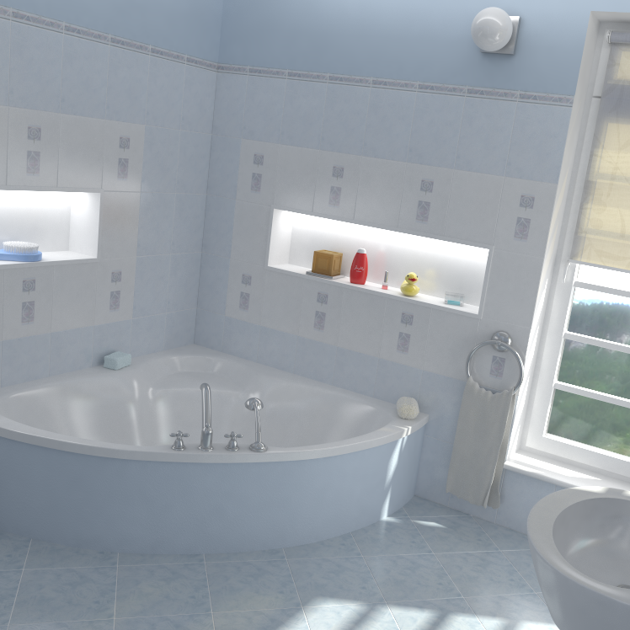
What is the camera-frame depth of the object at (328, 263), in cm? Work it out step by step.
Opposite edges: (312, 263), (341, 263)
Actual size across the view ≈ 15.8 cm
Size in pixels = 341 - 312 = 29 px
Focal length ≈ 750 px
Distance from the camera = focal length × actual size / size in pixels = 750 × 15.8 / 29 = 408.6 cm
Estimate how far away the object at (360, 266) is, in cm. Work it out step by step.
Opposite edges: (362, 248), (357, 284)
Actual size across the view ≈ 19.2 cm
Size in pixels = √((362 - 357)² + (284 - 248)²) = 36 px
Distance from the camera = focal length × actual size / size in pixels = 750 × 19.2 / 36 = 400.0 cm
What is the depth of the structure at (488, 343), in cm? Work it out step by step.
Opposite edges: (468, 356), (523, 377)
Actual size across the view ≈ 28.2 cm
Size in pixels = √((523 - 468)² + (377 - 356)²) = 59 px
Distance from the camera = focal length × actual size / size in pixels = 750 × 28.2 / 59 = 358.5 cm
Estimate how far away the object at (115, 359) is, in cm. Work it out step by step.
Opposite edges: (103, 360), (131, 360)
Actual size across the view ≈ 14.2 cm
Size in pixels = 131 - 103 = 28 px
Distance from the camera = focal length × actual size / size in pixels = 750 × 14.2 / 28 = 380.4 cm
